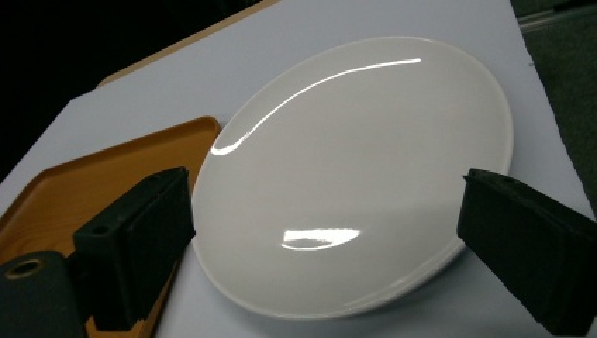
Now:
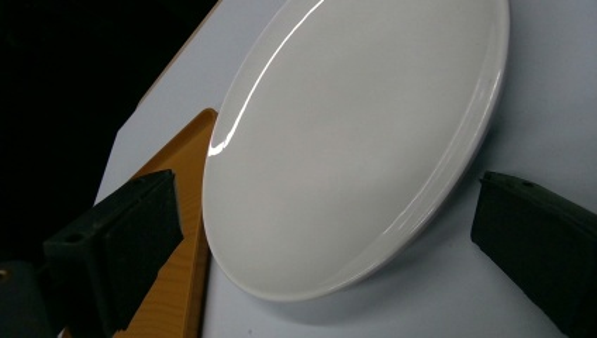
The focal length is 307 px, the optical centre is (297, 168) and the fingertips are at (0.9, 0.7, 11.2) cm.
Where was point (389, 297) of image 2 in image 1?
[375, 333]
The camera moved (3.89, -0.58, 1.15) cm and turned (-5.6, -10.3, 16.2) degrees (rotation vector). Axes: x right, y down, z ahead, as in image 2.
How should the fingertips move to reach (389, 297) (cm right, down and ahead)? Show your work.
Match in image 1: (375, 333)
Lens distortion: small
With the camera's turn undone = (375, 333) rotated by (5.6, 10.3, -16.2) degrees = (473, 271)
Parallax in x = 473 - 389 = 84 px
Pixels from centre = 473 - 297 = 176 px
Depth = (focal length * move right - pixels from centre * move ahead) / parallax = (307 * 3.89 - 176 * 1.15) / 84 = (1194.23 - 202.4) / 84 = 991.83 / 84 = 11.8 cm
Right of the camera = (x - centre x) * depth / focal length = (389 - 297) * 11.8 / 307 = 3.5 cm
Down from the camera = (y - centre y) * depth / focal length = (297 - 168) * 11.8 / 307 = 5.0 cm
From the fingertips = (right, down, depth) - fingertips = (3.5, 5.0, 11.8) - (0.9, 0.7, 11.2) = (2.6, 4.3, 0.6) cm
Would the fingertips close on that exact spot? no
